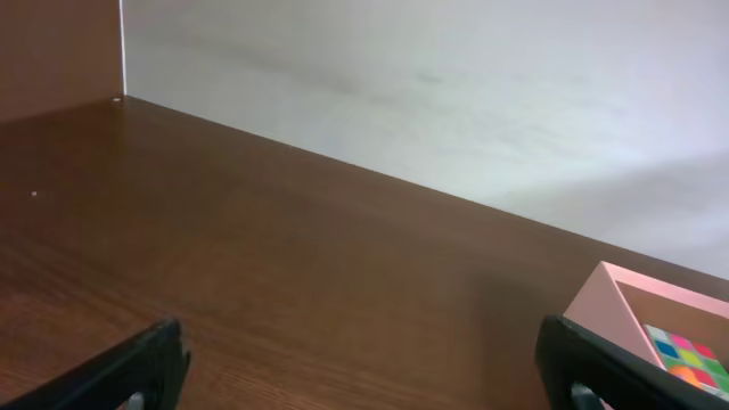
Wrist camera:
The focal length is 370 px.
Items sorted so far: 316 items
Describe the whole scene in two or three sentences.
A mostly empty dark brown wooden surface stretches out in front of a pale wall. At the lower right, a pink box holds something with a multicoloured checked pattern and a small orange item. Two dark gripper fingers reach in from the bottom of the view.
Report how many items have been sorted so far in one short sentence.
So far, 316 items have been sorted.
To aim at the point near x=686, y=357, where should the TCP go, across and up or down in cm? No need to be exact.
27 to the right, 18 down
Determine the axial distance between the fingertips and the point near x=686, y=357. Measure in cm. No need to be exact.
15
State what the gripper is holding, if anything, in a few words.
Nothing, it's empty
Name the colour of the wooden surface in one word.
Brown
